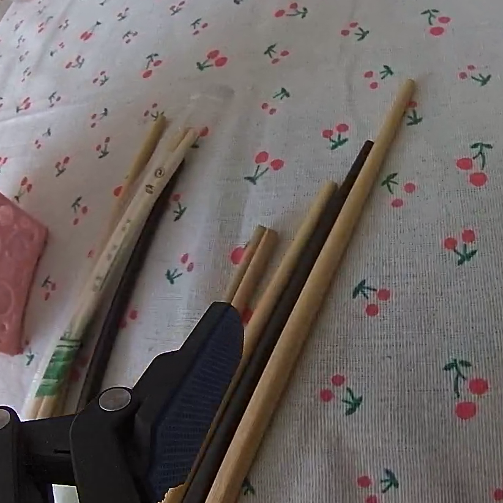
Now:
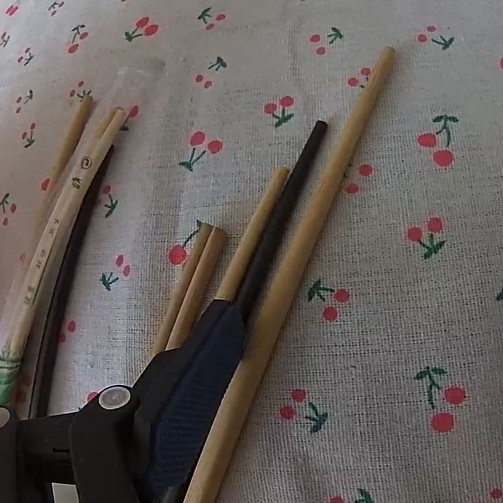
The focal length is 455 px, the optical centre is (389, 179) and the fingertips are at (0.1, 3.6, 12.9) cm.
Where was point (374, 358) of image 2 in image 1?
[408, 350]
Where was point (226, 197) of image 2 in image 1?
[285, 207]
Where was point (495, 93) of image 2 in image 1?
out of view
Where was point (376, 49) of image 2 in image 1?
[422, 84]
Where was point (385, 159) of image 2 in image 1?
[428, 178]
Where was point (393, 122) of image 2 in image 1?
[435, 148]
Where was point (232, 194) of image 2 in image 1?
[291, 205]
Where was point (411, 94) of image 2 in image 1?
[452, 124]
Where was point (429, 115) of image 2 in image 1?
[467, 143]
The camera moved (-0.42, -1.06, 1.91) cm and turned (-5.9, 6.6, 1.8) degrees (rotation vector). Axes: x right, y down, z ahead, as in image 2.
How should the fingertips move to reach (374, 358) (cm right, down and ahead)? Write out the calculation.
In image 1: (408, 350)
Lens distortion: small
With the camera's turn undone = (408, 350) rotated by (5.9, -6.6, -1.8) degrees = (360, 299)
Shift in y = 299 - 358 = -59 px
Pixels from centre = 299 - 179 = 120 px
Depth = (focal length * move down - pixels from centre * move ahead) / shift = (455 * (-1.06) - 120 * 1.91) / (-59) = (-482.3 - 229.2) / (-59) = -711.5 / (-59) = 12.1 cm
Right of the camera ≈ -0.4 cm
Down from the camera ≈ 5.1 cm
From the fingertips = (right, down, depth) - fingertips = (-0.4, 5.1, 12.1) - (0.1, 3.6, 12.9) = (-0.5, 1.5, -0.8) cm
Between the fingers? maybe
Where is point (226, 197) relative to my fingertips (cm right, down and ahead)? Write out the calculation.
In image 1: (285, 207)
Lens distortion: small
With the camera's turn undone = (285, 207) rotated by (5.9, -6.6, -1.8) degrees = (228, 164)
Shift in y = 164 - 197 = -33 px
Pixels from centre = 164 - 179 = -15 px
Depth = (focal length * move down - pixels from centre * move ahead) / shift = (455 * (-1.06) - (-15) * 1.91) / (-33) = (-482.3 - (-28.65)) / (-33) = -453.65 / (-33) = 13.7 cm
Right of the camera ≈ -5.2 cm
Down from the camera ≈ 0.6 cm
From the fingertips = (right, down, depth) - fingertips = (-5.2, 0.6, 13.7) - (0.1, 3.6, 12.9) = (-5.3, -3.0, 0.8) cm
Between the fingers? no
